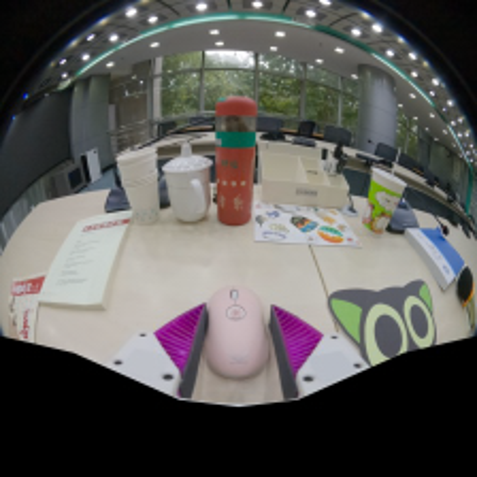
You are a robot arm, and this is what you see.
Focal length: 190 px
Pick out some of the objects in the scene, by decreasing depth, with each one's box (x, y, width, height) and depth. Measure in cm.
beige desk organizer: [260, 143, 89, 66], 42.8 cm
sticker sheet: [253, 202, 109, 45], 34.9 cm
white paper cup: [124, 179, 36, 47], 30.9 cm
white lidded mug: [162, 143, 51, 78], 27.6 cm
green paper cup: [362, 168, 45, 68], 26.1 cm
red water bottle: [215, 96, 43, 130], 23.1 cm
pink computer mouse: [204, 287, 64, 92], 13.1 cm

